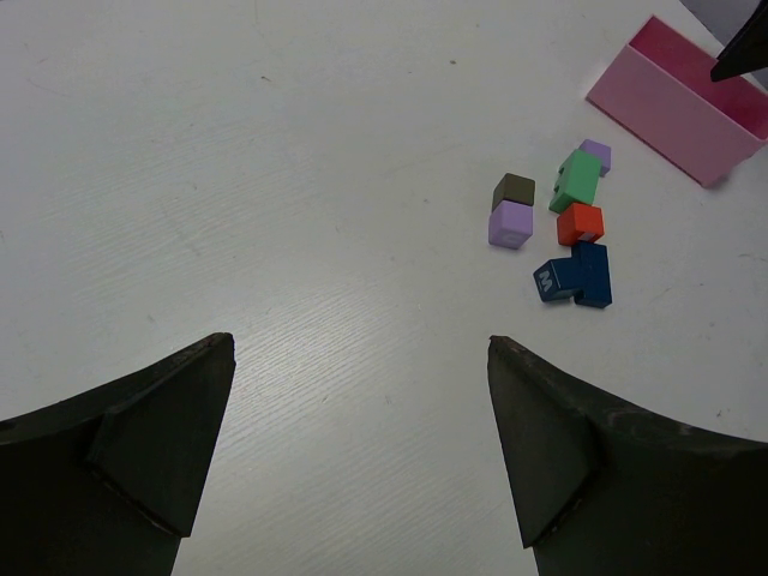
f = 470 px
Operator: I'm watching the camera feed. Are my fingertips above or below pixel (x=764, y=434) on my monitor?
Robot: above
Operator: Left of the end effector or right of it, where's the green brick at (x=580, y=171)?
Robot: right
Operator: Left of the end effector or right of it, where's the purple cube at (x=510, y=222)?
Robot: right
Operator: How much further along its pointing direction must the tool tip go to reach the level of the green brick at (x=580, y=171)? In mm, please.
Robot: 297 mm
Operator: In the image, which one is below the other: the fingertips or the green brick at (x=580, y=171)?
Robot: the fingertips
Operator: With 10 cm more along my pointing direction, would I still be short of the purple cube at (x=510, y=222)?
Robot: yep
